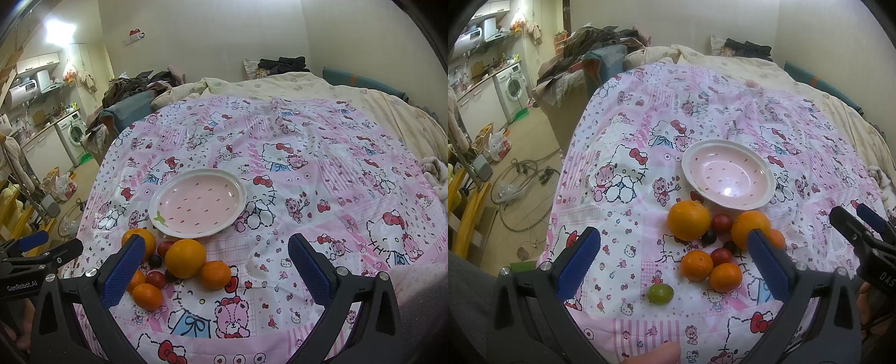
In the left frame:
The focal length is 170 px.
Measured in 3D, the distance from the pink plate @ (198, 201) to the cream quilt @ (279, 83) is 1168mm.
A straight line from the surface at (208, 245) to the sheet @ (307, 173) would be 259mm long.
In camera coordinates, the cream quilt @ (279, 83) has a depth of 1060mm.
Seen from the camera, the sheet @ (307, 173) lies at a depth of 344mm.
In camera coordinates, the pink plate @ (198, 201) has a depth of 368mm.
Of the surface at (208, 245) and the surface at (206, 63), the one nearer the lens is the surface at (208, 245).
